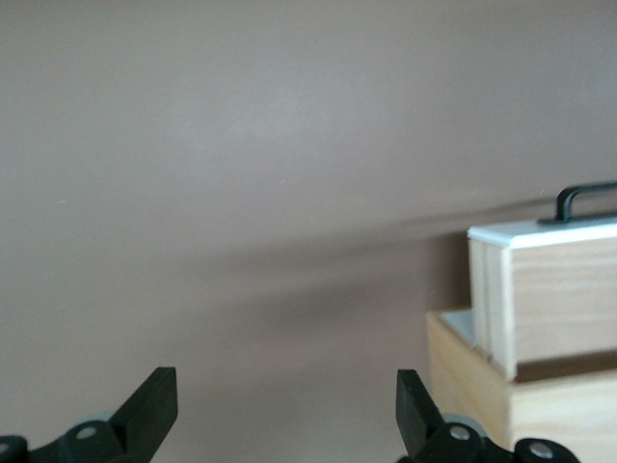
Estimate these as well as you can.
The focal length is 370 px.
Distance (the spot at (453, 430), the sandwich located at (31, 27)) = sandwich not found
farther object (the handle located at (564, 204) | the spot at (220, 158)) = the spot at (220, 158)
